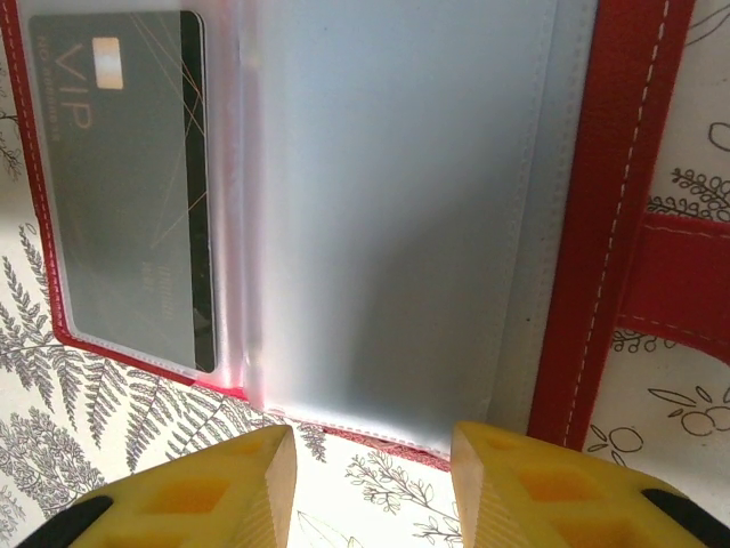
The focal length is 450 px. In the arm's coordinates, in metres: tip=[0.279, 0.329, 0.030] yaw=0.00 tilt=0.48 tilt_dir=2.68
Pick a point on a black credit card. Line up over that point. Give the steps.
Black credit card: at (120, 77)
Where the gripper would land: (392, 418)
Error right in the image ≈ -0.064 m
Error up in the image ≈ 0.078 m
Image right, in the arm's axes = (cos(yaw), sin(yaw)) = (cos(0.00), sin(0.00)) = (1.000, 0.000)
Image up, in the arm's axes = (-sin(yaw), cos(yaw)) = (0.000, 1.000)
Move = error right × image right + error up × image up = -0.064 × (1.000, 0.000) + 0.078 × (0.000, 1.000) = (-0.064, 0.078) m
Goal = tip + move = (0.279, 0.329) + (-0.064, 0.078) = (0.215, 0.407) m
Length of the move = √((-0.064)² + 0.078²) = 0.101 m
Already lined up (within 0.02 m)? 0.101 ≥ 0.02, so no
